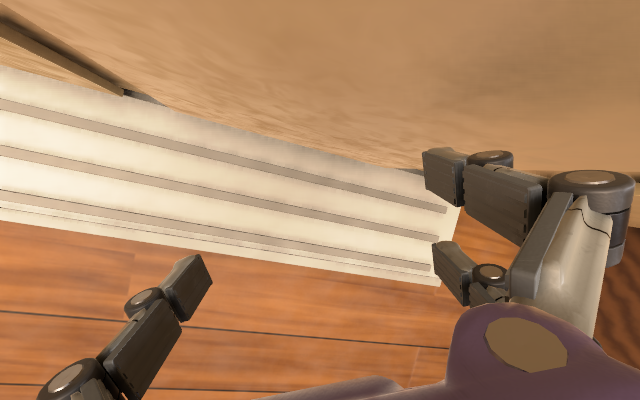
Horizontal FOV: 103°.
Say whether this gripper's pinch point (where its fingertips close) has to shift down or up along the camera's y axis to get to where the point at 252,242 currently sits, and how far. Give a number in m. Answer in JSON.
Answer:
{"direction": "down", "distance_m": 0.055}

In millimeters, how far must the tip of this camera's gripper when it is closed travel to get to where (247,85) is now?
115

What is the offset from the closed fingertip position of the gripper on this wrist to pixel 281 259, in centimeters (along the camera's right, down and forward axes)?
(-7.1, 9.0, 34.6)

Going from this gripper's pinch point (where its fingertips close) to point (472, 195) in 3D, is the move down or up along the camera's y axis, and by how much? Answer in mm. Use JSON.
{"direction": "up", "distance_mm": 26}

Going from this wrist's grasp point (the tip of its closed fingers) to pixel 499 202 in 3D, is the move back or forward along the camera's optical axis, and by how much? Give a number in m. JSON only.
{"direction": "back", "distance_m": 0.066}

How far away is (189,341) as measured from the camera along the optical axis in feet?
1.623

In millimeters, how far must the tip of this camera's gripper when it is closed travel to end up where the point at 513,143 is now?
139

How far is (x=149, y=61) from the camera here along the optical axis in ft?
0.561

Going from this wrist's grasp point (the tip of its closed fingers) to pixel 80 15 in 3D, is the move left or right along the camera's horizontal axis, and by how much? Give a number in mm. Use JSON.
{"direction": "left", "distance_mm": 114}

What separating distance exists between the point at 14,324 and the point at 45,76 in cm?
40.9

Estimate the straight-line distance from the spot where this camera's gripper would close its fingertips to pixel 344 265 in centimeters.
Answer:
39.5

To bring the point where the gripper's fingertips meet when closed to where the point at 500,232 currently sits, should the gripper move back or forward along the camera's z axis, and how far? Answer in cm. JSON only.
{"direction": "back", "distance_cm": 6.3}

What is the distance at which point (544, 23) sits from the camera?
0.208ft

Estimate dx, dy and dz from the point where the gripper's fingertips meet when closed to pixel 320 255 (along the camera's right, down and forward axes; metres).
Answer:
(0.004, 0.087, 0.366)

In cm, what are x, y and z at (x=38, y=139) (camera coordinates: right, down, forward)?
(-42.8, -9.2, 38.9)

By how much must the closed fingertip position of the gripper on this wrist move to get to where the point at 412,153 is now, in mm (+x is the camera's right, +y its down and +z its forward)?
(102, -74, 128)

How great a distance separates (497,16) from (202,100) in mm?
260

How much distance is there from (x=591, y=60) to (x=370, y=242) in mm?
477

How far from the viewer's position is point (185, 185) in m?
0.434

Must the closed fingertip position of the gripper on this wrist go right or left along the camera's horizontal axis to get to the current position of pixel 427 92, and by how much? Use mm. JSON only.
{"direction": "right", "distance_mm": 52}
